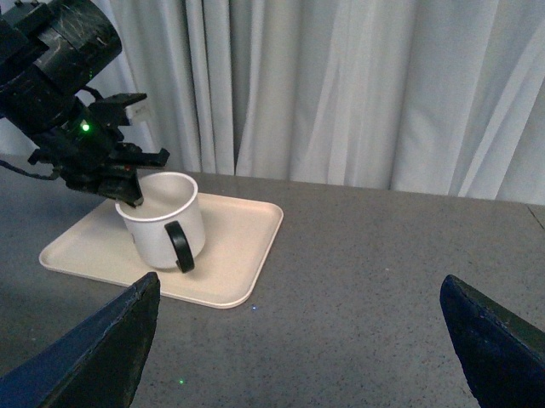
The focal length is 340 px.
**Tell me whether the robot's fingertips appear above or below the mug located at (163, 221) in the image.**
Below.

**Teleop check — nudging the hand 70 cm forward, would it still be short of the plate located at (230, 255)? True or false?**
False.

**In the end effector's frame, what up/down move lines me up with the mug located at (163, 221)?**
13.6 cm down.

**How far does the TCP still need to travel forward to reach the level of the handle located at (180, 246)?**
~23.4 cm.

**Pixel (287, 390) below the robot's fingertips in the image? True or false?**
True.

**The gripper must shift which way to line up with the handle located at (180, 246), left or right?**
Left.

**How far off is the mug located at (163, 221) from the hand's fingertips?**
~31.3 cm.

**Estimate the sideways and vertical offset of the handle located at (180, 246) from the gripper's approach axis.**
11.3 cm to the left, 16.1 cm down.

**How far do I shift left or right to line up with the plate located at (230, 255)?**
7.0 cm to the left.

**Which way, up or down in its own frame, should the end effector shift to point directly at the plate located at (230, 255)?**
Down.

